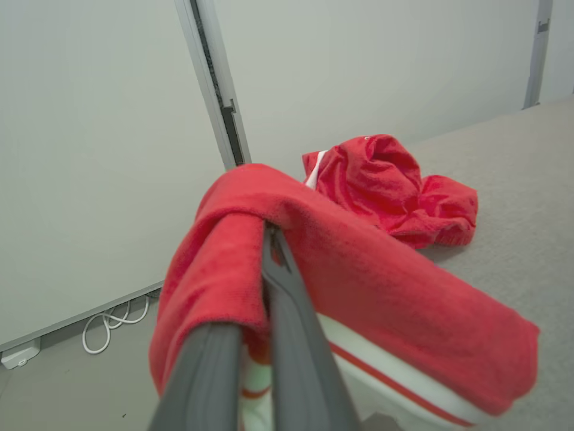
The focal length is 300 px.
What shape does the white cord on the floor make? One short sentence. The white cord lies in loose, rounded loops.
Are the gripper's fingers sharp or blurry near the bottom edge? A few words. Blurry near the bottom edge
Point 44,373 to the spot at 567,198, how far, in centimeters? 111.0
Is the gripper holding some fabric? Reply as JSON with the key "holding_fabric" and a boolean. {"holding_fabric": true}
